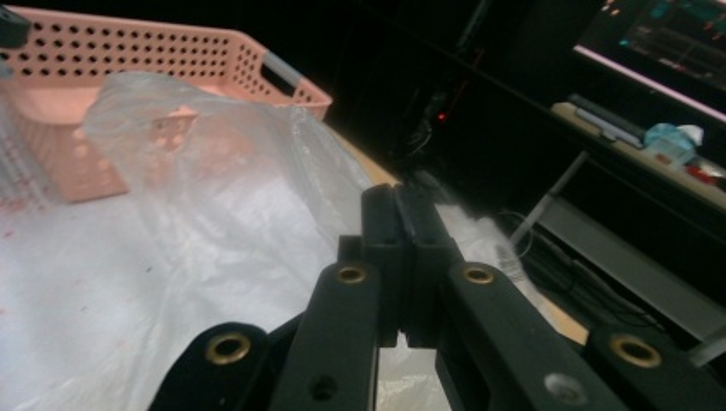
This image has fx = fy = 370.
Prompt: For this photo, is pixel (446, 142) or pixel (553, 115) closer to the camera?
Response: pixel (553, 115)

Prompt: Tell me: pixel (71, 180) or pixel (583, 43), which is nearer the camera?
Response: pixel (71, 180)

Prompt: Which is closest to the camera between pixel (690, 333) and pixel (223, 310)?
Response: pixel (223, 310)

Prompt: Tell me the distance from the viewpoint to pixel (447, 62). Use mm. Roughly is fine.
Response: 1078

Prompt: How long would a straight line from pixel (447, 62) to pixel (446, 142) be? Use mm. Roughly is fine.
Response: 968

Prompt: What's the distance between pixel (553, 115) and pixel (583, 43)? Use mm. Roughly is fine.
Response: 570

